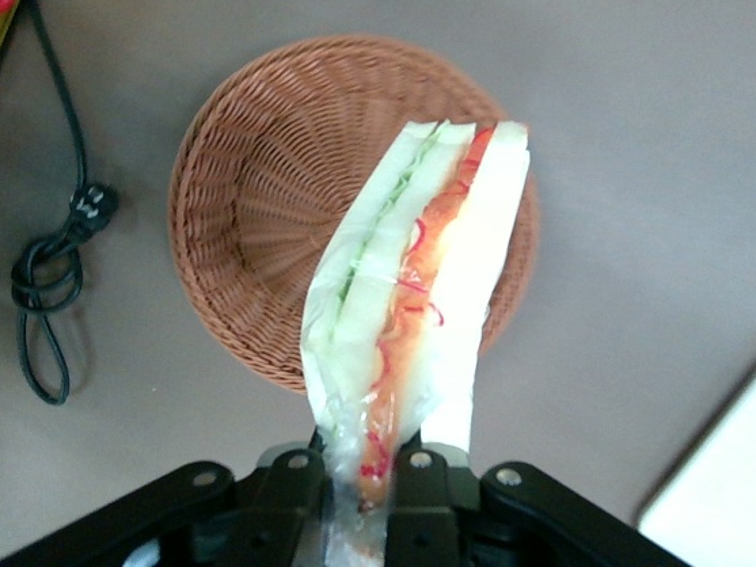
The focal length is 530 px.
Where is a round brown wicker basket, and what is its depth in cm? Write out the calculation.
Position in the image: (289, 139)
Edge pixels: (201, 319), (403, 43)
Size in pixels = sqrt((403 - 201)^2 + (319 - 43)^2) = 342 px
Real size ≈ 27.4 cm
Distance = focal length * real size / size in pixels = 530 * 27.4 / 342 = 42.5 cm
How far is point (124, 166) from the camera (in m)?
0.471
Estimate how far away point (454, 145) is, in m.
0.188
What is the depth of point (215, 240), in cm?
44.8
